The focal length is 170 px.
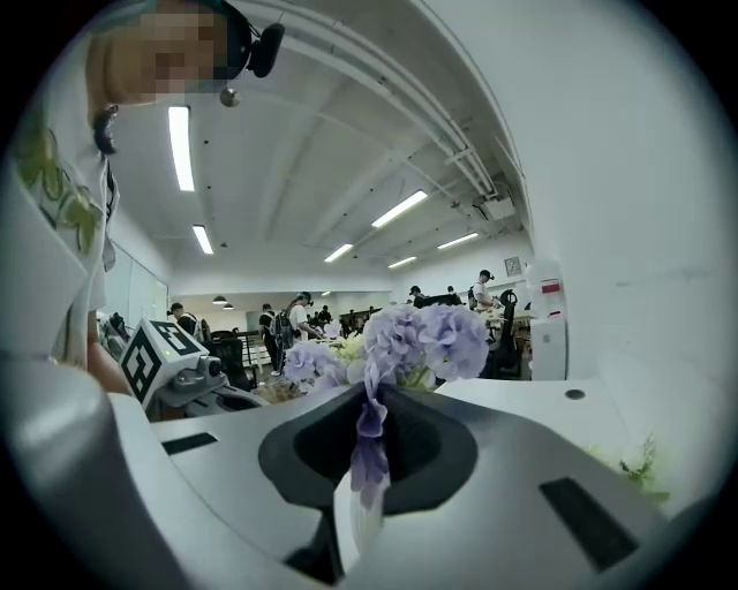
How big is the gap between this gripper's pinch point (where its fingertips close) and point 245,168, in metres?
3.886

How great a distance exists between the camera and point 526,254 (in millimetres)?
4358

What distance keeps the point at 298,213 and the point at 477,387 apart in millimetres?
4746

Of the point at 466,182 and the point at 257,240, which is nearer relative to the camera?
the point at 466,182

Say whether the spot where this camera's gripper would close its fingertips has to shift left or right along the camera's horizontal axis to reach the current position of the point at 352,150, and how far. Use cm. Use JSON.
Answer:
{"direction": "left", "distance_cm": 31.7}

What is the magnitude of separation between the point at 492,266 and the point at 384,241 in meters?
3.744

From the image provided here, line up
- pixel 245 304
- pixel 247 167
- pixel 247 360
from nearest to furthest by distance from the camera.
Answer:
1. pixel 247 167
2. pixel 247 360
3. pixel 245 304

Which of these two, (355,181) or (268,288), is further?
(268,288)

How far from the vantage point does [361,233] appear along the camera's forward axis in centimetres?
514.6

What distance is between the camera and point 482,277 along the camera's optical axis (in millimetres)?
3180

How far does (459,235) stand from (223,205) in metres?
6.716

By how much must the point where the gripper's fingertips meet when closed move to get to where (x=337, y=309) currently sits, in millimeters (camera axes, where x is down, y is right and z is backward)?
(337, -1158, -5740)

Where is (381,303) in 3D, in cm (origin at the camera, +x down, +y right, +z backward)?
(18.7, 31.4, -569.9)

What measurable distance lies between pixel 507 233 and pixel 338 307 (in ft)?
20.582

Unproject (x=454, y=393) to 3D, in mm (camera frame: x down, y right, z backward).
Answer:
(373, 325, -592)

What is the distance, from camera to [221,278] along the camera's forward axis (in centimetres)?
422.2

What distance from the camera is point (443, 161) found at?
2585 millimetres

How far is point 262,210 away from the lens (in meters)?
3.502

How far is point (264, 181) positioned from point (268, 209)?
91.5 cm

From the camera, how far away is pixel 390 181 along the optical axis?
123.47 inches

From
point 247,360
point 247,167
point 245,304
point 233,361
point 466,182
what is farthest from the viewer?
point 245,304

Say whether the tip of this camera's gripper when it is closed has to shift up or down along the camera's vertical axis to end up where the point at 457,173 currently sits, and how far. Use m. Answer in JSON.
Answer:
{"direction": "up", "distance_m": 2.549}

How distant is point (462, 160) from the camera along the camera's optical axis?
184.7 centimetres

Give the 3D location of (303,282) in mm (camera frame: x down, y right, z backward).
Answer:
(-501, -2243, -5541)

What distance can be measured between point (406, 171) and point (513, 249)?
173.59 inches

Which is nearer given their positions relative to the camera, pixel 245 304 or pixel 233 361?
pixel 233 361

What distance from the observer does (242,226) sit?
3880 mm
